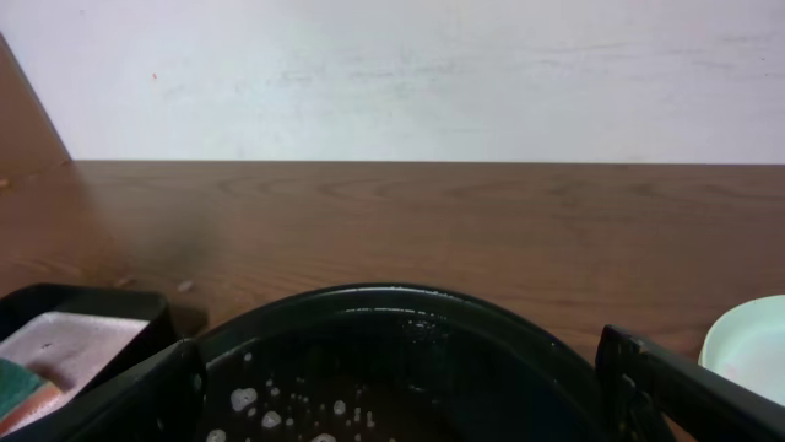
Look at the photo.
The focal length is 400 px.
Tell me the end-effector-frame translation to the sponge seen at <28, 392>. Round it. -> The gripper should go 27 cm to the left, 16 cm down and 14 cm forward.
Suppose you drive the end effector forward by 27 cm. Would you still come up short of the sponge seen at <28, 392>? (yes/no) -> No.
